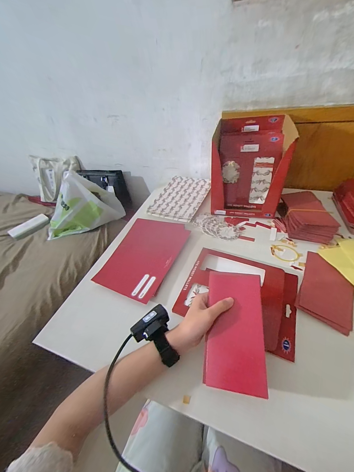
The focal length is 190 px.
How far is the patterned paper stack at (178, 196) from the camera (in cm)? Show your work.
Endpoints: (147, 213), (210, 181)
Real span ≈ 27.8 cm
Span in pixels = sqrt((210 - 147)^2 + (213 - 181)^2) = 71 px
Distance from the camera = focal length * real span / span in pixels = 190 * 27.8 / 71 = 74.4 cm
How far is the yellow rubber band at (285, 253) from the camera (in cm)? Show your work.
Endpoints: (270, 247), (298, 258)
Real span ≈ 8.1 cm
Span in pixels = sqrt((298 - 270)^2 + (258 - 247)^2) = 30 px
Distance from the camera = focal length * real span / span in pixels = 190 * 8.1 / 30 = 51.3 cm
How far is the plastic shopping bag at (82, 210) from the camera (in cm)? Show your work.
Endpoints: (53, 214), (125, 214)
Real span ≈ 30.5 cm
Span in pixels = 125 - 53 = 72 px
Distance from the camera = focal length * real span / span in pixels = 190 * 30.5 / 72 = 80.5 cm
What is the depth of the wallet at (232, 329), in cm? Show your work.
Endpoints: (243, 273), (235, 393)
Real span ≈ 20.0 cm
Span in pixels = sqrt((243 - 235)^2 + (393 - 273)^2) = 120 px
Distance from the camera = focal length * real span / span in pixels = 190 * 20.0 / 120 = 31.7 cm
